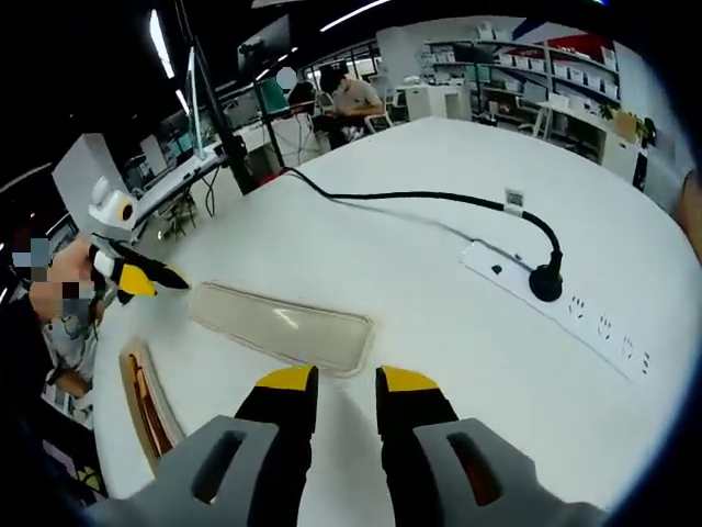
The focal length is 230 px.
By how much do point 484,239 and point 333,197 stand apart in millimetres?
216

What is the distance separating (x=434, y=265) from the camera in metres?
0.208

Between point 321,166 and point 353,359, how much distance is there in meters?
0.422

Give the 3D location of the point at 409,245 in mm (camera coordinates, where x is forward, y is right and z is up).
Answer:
(234, 64, 18)

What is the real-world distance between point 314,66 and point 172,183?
512.3 centimetres

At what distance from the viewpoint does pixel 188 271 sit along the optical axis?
30.7 centimetres

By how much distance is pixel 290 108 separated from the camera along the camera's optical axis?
1.305 meters

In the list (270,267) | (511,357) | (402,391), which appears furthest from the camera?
(270,267)

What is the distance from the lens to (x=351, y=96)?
1.630 metres

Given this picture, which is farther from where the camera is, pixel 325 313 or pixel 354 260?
pixel 354 260

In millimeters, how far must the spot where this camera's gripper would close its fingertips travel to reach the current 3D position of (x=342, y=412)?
49

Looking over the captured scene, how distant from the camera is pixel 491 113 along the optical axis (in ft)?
9.452

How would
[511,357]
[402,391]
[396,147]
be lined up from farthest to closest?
[396,147] → [511,357] → [402,391]

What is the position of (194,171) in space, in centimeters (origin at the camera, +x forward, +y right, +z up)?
(32.4, -27.4, 16.3)

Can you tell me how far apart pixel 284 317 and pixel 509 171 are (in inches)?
16.15

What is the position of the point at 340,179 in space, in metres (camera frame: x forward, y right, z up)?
(0.392, -0.013, 0.148)

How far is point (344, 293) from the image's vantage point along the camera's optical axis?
209 mm

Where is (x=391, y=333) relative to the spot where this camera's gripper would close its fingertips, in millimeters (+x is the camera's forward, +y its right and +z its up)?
(43, 22, 1)

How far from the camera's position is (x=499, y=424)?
97 millimetres

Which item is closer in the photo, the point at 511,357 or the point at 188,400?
the point at 511,357

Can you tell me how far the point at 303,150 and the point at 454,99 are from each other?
2.465 m

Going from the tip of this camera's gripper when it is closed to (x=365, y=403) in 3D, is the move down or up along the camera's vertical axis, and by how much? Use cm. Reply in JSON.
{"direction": "down", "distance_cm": 4.0}

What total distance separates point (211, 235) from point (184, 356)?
24.7 centimetres

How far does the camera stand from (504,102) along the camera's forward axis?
2.604m

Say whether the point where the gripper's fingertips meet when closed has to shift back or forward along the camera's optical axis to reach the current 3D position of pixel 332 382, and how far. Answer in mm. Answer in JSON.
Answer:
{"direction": "forward", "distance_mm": 24}

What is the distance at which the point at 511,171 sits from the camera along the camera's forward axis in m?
0.305

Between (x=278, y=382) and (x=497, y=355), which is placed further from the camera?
(x=497, y=355)
